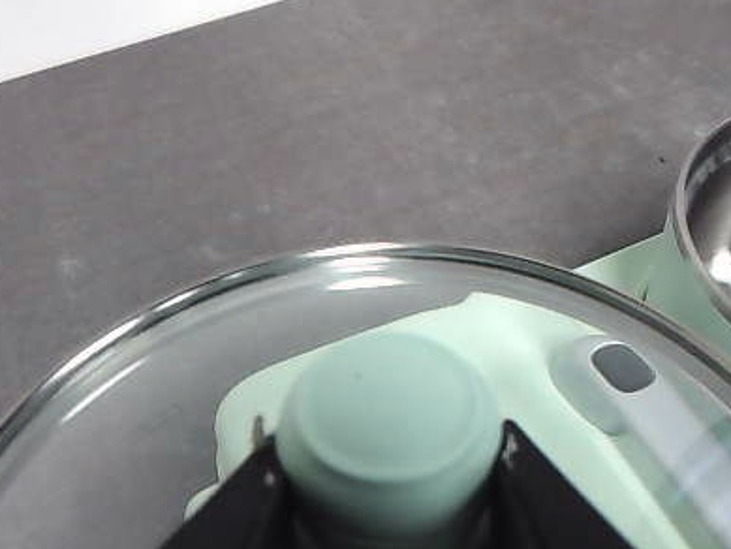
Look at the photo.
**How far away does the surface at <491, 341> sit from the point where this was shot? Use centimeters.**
17.8 cm.

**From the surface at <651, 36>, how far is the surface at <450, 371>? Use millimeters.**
590 mm.

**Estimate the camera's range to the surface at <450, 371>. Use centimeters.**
10.5 cm.

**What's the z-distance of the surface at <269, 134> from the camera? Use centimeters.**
58.4 cm.

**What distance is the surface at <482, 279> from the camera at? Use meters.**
0.186 m.

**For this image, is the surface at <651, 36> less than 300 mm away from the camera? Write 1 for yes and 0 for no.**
0

